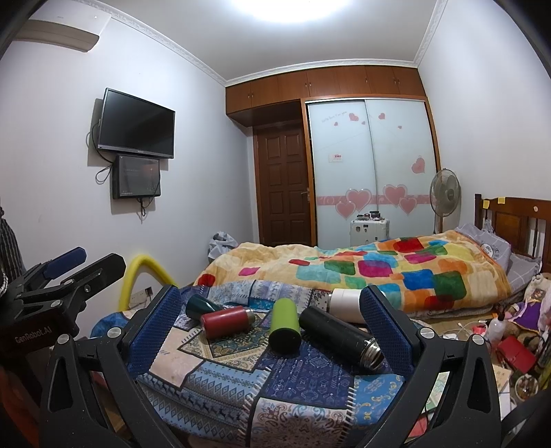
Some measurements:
**Could you estimate how far pixel [183, 142] is from the camera (metres)? Use a full sentence.**
Relative to the camera, pixel [183, 142] sits at a depth of 1.74 m.

**Pixel [268, 143] to pixel [383, 223], how far (metres)? Use a full sentence.**
A straight line from pixel [268, 143] to pixel [383, 223] would be 2.06 m long.

**Does the gap between the lens and pixel [268, 110] exceed 1.8 m? Return a boolean.**
true

